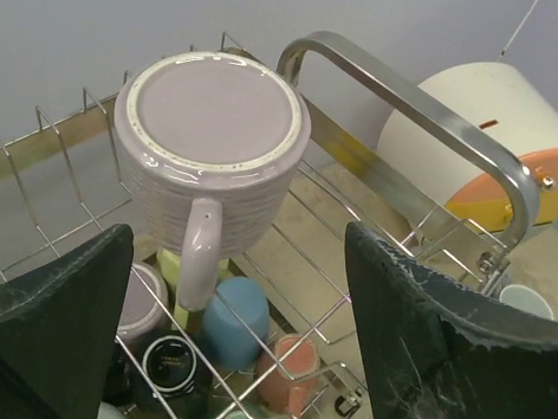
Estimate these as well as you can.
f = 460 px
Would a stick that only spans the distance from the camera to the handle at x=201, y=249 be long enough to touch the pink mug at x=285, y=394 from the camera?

no

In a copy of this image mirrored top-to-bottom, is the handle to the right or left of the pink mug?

left

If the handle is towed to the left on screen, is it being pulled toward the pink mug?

no

